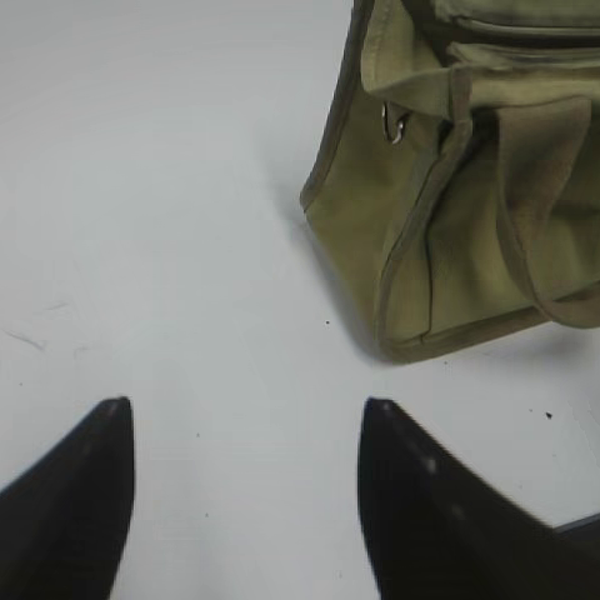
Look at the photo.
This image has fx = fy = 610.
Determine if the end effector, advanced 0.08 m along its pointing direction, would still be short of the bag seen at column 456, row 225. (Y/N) Y
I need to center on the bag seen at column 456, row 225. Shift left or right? Right
